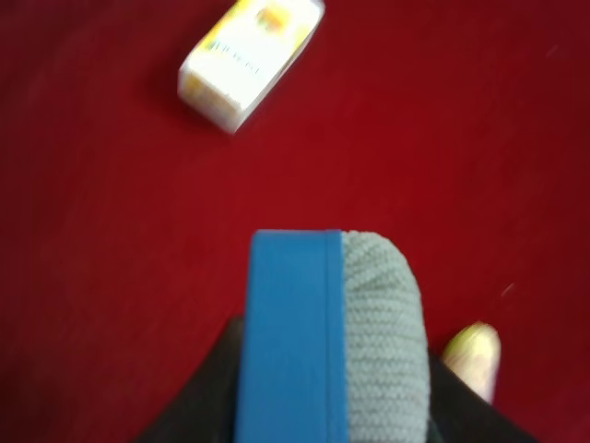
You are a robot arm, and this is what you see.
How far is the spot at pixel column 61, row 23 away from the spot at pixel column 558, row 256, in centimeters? 33.9 centimeters
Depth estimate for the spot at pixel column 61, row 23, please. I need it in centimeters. 32.2 centimeters
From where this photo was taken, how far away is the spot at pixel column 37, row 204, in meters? 0.298 meters
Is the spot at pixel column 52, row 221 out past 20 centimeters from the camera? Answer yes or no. Yes
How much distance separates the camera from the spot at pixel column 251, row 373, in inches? 3.0 inches
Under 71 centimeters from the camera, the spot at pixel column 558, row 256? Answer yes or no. Yes
